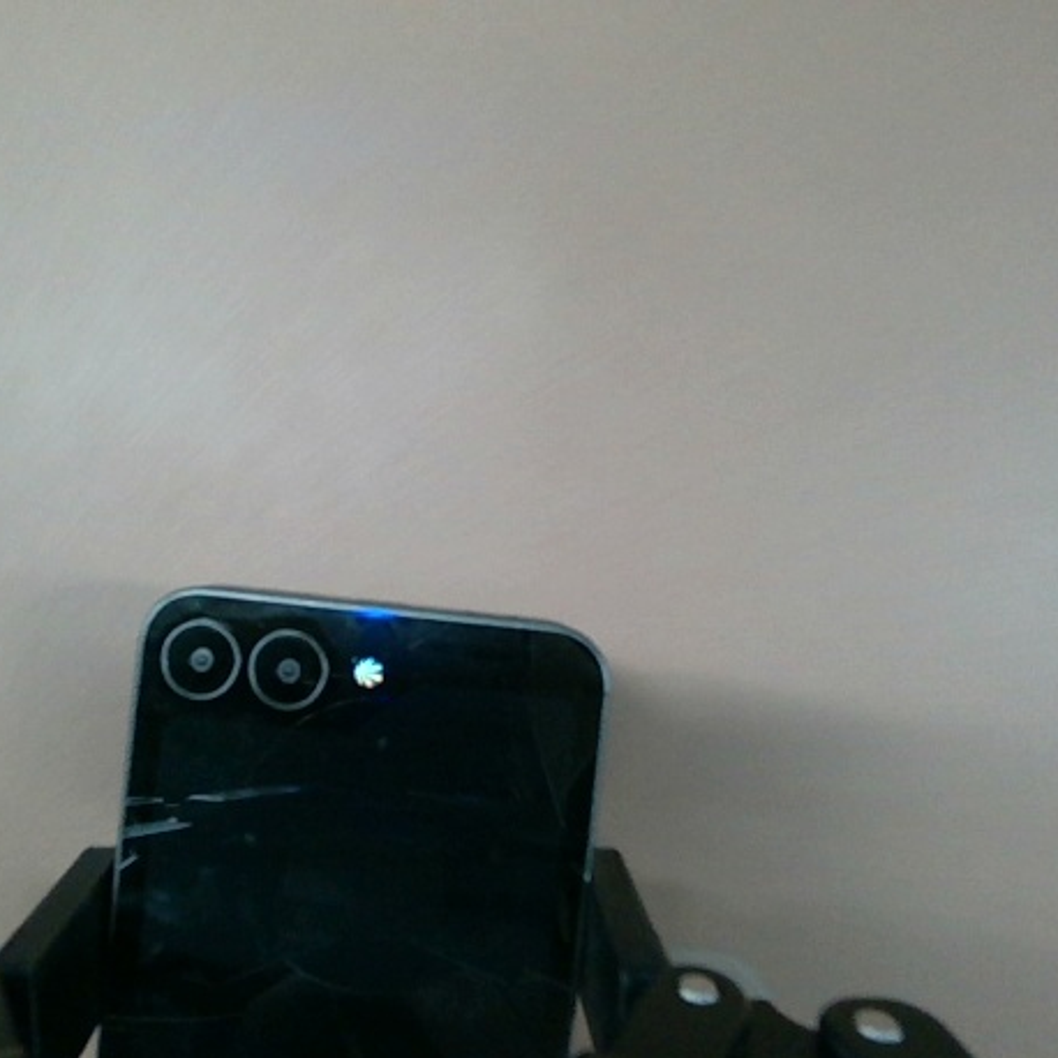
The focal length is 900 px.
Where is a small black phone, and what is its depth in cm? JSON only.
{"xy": [352, 867], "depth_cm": 13.9}
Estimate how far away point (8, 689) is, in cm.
18.4
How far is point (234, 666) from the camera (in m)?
0.138
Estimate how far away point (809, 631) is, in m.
0.186
